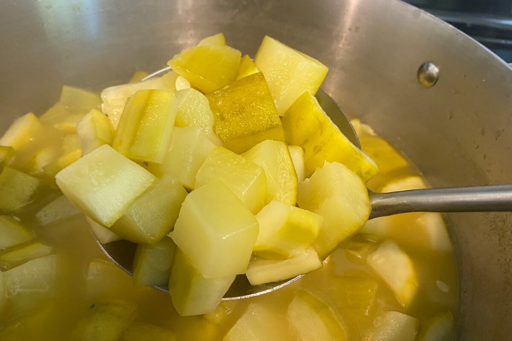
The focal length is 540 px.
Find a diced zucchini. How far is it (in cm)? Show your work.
Location: (103, 183)
Opposite edges: (57, 184), (155, 179)
Span in pixels = sqrt((155 - 57)^2 + (184 - 179)^2) = 98 px
True span: about 2.9 cm
Depth = focal length * true span / span in pixels = 540 * 2.9 / 98 = 16.0 cm
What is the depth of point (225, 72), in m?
0.211
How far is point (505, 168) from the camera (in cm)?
20.1
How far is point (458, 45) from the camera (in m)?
0.214
